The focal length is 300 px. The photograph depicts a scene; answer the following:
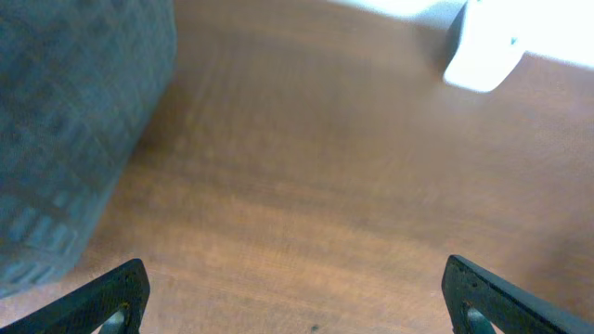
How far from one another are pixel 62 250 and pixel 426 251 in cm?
36.8

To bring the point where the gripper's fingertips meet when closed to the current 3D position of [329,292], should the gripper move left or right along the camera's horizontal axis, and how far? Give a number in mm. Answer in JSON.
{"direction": "right", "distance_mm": 35}

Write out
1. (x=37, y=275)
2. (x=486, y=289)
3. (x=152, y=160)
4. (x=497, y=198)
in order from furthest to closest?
(x=497, y=198), (x=152, y=160), (x=37, y=275), (x=486, y=289)

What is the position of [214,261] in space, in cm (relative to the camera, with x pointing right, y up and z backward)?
(-8.8, -9.9, -31.9)

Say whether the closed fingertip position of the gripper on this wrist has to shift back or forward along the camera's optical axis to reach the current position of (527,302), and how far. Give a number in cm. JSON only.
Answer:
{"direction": "back", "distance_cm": 2.9}

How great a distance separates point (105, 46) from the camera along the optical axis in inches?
9.33

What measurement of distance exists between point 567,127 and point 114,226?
66.4 centimetres

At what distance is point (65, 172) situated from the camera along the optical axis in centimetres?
22.8

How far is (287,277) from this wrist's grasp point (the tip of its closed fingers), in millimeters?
241

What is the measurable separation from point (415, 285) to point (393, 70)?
32.8cm

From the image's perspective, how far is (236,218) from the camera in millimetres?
343

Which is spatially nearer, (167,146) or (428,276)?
(428,276)

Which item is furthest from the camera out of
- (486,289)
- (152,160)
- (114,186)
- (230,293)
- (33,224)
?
(152,160)

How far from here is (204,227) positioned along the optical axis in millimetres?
333

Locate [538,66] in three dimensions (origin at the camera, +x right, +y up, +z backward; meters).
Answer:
(0.438, 0.185, -0.543)

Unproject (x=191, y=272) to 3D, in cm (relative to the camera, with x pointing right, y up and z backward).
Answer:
(-11.0, -10.8, -31.1)

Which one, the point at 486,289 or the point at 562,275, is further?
the point at 562,275

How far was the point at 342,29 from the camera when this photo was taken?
0.518m

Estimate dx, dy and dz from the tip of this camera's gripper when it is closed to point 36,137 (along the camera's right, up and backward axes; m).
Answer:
(-0.167, 0.053, -0.096)

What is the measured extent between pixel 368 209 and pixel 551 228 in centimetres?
24.8

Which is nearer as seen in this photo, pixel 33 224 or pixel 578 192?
pixel 33 224

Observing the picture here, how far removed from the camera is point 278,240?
33.8cm

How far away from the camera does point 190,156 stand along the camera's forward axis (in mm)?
371

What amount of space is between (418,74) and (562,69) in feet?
0.976

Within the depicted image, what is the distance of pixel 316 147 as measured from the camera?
40.1 cm

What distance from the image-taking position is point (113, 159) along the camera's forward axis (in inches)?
11.68

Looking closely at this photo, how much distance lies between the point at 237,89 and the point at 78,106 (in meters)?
0.229
